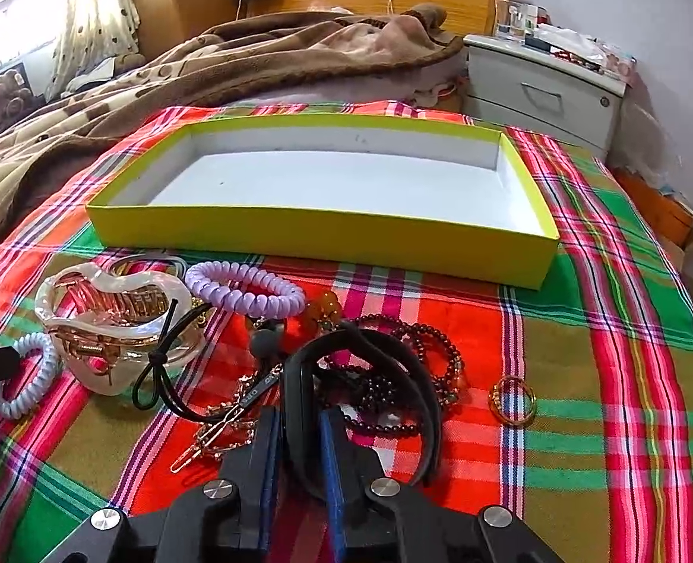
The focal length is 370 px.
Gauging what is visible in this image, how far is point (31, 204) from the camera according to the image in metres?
0.376

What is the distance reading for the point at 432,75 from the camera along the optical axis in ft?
2.548

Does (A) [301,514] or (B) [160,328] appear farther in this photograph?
(B) [160,328]

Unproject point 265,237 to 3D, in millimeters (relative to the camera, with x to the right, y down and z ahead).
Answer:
(-42, -24, 188)

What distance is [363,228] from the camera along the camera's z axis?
0.177m

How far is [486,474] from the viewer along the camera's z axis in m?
0.112

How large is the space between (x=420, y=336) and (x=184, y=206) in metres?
0.136

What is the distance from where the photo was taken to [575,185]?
27.3 centimetres

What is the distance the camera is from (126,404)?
12.8cm

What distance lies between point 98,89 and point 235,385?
1.409 m

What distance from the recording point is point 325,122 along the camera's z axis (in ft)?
0.940

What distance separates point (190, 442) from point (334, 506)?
7.5 cm

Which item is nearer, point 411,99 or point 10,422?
point 10,422

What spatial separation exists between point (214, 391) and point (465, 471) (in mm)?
103

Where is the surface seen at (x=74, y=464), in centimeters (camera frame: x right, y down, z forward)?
(-10.9, 7.2, 10.3)

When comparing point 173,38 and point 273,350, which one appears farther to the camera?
point 173,38

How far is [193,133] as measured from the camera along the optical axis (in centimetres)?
29.9

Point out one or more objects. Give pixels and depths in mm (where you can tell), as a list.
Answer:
- yellow box [323,228]: 179 mm
- gold hairpin [211,439]: 118 mm
- black band [389,367]
- lilac coil tie [246,284]
- grey nightstand [543,88]: 669 mm
- gold ring [513,400]
